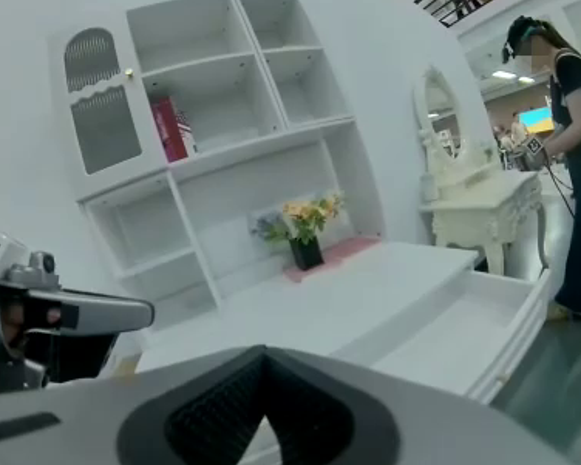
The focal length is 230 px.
pixel (434, 54) z-depth	141.1 cm
camera depth of the drawer @ (476, 314)	53.0 cm
closest to lens, pixel (200, 243) or pixel (329, 237)	pixel (200, 243)
pixel (93, 322) depth from viewpoint	13.6 cm
camera depth of pixel (206, 116)	87.8 cm
pixel (394, 368) distance from lens	47.8 cm
pixel (187, 162) depth from viewpoint	65.7 cm
